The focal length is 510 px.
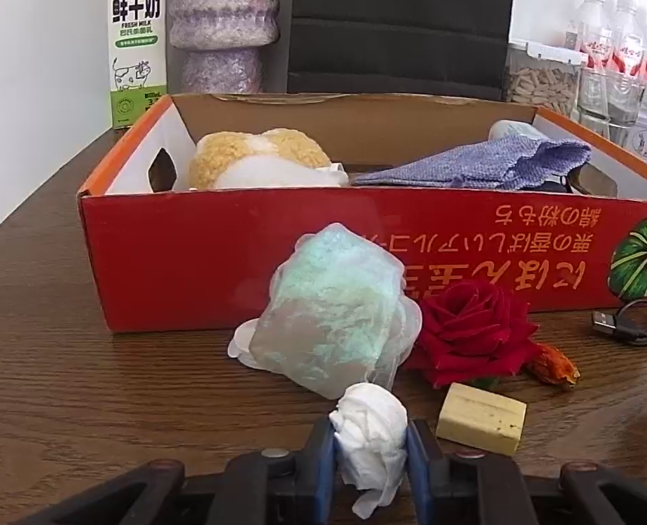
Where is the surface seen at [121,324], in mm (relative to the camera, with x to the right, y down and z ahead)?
(-97, 28, 230)

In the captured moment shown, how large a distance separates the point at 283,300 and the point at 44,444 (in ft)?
0.371

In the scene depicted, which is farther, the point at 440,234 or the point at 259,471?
the point at 440,234

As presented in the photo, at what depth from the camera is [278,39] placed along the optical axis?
605 mm

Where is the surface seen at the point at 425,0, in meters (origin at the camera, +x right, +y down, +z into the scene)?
(0.109, -0.304, 0.527)

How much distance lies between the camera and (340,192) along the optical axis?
20.6 cm

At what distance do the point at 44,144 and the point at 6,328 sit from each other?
22.50 inches

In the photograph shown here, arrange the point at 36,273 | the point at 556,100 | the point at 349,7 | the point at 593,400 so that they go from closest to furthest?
the point at 593,400
the point at 36,273
the point at 349,7
the point at 556,100

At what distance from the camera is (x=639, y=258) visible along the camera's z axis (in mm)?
244

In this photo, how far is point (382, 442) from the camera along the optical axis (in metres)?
0.124

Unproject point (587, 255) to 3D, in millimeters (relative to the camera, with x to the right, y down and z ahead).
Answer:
(134, -6, 238)

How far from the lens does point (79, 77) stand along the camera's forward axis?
0.651 metres

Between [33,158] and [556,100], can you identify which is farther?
[33,158]

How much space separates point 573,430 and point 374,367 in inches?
3.54

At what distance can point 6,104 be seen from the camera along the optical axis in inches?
25.90

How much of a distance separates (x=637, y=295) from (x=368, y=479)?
0.728 ft

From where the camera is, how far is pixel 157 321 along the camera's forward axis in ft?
0.760

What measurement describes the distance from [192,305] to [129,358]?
39 mm

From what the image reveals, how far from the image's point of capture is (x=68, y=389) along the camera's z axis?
20.0 centimetres

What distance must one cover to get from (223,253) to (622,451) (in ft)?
0.611

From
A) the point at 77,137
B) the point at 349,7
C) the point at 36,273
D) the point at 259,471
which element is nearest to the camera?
the point at 259,471

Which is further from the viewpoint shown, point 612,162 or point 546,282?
point 612,162

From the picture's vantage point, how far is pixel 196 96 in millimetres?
396
